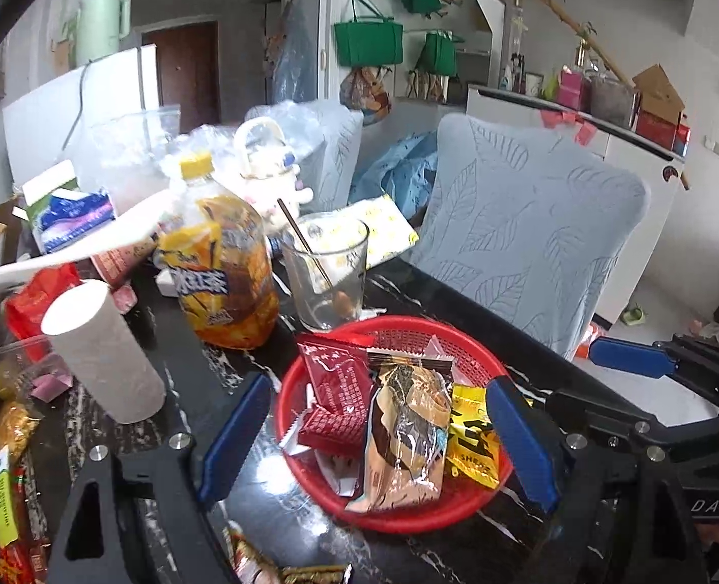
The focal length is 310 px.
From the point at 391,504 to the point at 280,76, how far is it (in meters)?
2.227

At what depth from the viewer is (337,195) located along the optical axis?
1.916 ft

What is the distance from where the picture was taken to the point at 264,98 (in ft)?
7.904

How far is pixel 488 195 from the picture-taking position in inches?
21.67

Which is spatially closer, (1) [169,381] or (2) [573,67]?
(1) [169,381]

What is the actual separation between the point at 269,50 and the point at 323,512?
2.505 meters

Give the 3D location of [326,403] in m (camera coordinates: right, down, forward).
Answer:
(-0.021, 0.071, 0.191)

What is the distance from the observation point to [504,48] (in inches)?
49.59

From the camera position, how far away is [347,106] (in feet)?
5.600

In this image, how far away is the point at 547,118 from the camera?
109.4cm

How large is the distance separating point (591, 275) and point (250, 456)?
22.48 inches

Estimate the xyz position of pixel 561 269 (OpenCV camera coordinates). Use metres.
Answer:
(0.362, -0.040, 0.478)

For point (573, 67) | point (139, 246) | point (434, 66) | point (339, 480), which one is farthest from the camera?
point (434, 66)

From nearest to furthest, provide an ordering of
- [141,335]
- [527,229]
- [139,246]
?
[141,335] < [139,246] < [527,229]

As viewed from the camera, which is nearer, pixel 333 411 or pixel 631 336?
pixel 333 411

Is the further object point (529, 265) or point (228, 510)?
point (529, 265)

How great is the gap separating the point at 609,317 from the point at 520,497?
162.7 cm

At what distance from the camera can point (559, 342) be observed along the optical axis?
490mm

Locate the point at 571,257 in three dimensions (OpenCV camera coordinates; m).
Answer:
(0.377, -0.063, 0.462)

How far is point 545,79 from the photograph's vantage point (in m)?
1.111

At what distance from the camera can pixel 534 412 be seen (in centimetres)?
8.3

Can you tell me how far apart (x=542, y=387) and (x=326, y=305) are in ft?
0.789

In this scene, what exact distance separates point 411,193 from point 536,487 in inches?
63.52
